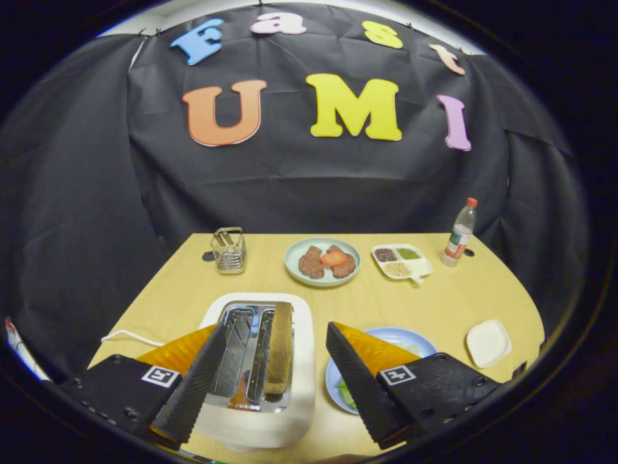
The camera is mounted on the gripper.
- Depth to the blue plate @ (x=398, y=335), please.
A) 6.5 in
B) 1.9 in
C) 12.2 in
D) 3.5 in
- C)
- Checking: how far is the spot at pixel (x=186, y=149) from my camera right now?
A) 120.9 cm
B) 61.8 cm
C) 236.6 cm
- B)
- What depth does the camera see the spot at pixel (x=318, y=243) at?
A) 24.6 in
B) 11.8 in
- A)
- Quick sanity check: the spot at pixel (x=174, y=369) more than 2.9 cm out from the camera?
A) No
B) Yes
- B)
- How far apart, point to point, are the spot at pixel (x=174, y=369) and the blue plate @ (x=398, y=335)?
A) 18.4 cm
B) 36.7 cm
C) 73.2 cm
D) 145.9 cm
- B)
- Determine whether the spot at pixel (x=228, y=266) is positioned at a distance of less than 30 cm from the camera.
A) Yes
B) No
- B)
